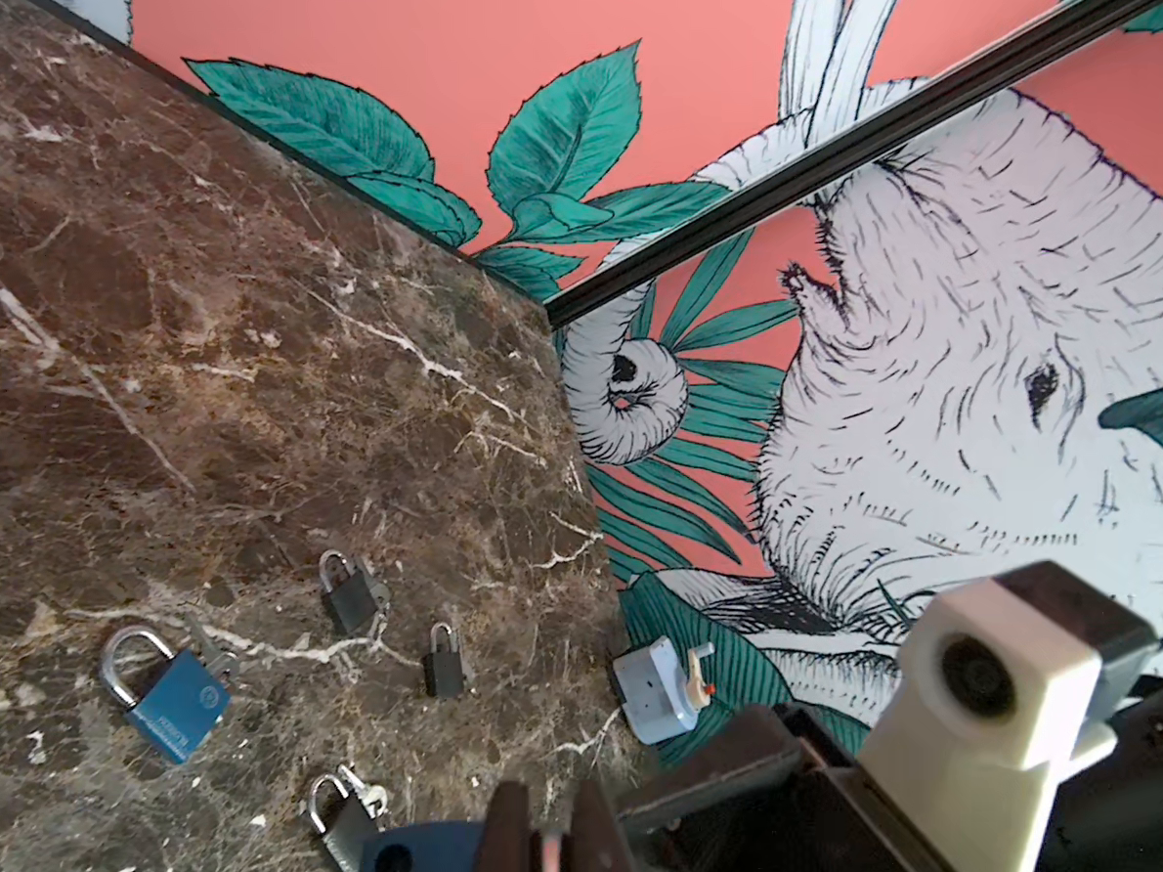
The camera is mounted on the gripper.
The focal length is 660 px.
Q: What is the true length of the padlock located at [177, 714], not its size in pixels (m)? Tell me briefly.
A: around 0.064 m
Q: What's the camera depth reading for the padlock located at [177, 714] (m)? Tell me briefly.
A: It's about 0.313 m away.
